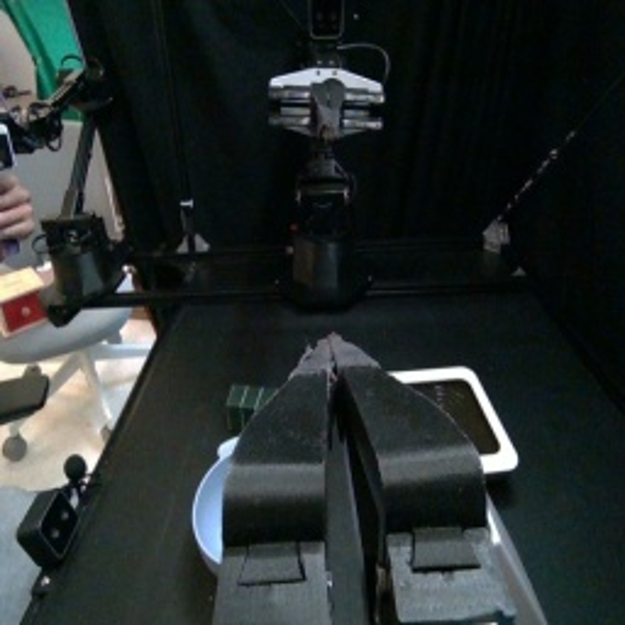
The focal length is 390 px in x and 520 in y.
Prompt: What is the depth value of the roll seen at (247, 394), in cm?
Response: 52 cm

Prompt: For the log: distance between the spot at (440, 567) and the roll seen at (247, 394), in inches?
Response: 18 in

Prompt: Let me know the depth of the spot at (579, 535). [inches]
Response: 15 in

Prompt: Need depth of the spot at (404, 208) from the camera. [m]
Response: 0.83 m

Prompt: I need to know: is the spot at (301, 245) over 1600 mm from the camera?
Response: nope

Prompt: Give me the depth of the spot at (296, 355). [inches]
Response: 25 in

